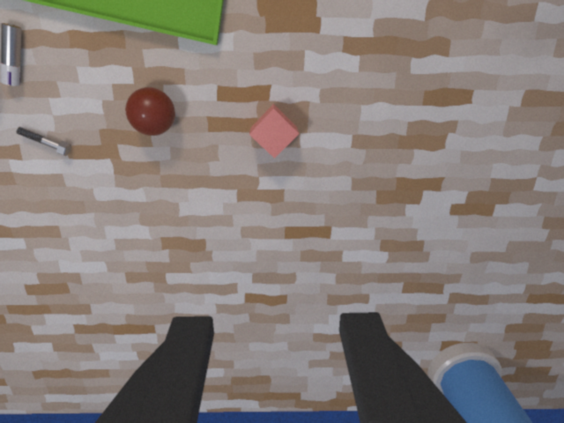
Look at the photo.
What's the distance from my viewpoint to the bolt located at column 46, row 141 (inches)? 14.2 in
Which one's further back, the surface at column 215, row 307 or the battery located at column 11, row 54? the surface at column 215, row 307
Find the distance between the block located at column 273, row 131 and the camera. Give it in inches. 13.4 in
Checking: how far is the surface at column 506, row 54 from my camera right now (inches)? 13.7 in
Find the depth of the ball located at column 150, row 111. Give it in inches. 12.6 in
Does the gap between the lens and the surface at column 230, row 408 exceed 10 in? yes
